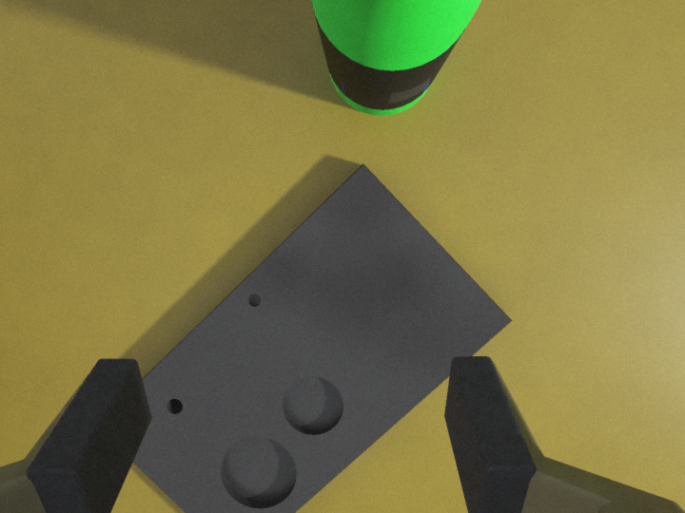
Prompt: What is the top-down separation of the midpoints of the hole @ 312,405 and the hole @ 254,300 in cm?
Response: 6 cm

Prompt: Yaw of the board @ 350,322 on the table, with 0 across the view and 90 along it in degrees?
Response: 44 deg

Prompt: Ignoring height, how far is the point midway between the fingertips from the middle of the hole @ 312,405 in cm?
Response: 5 cm

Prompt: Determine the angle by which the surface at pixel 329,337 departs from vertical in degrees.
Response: 90 deg

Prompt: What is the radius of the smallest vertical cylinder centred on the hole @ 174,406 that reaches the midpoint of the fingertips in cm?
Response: 9 cm

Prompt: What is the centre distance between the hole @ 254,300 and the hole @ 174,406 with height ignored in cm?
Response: 6 cm

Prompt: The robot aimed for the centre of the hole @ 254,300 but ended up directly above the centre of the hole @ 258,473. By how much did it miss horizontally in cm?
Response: 8 cm

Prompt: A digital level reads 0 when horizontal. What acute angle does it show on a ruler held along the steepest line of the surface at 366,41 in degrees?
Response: 68 deg

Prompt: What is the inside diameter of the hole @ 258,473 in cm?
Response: 4 cm

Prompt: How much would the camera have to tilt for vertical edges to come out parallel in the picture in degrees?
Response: 83 deg

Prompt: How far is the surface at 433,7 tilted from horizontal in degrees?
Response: 68 deg

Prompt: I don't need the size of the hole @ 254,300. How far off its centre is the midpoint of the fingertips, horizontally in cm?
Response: 3 cm

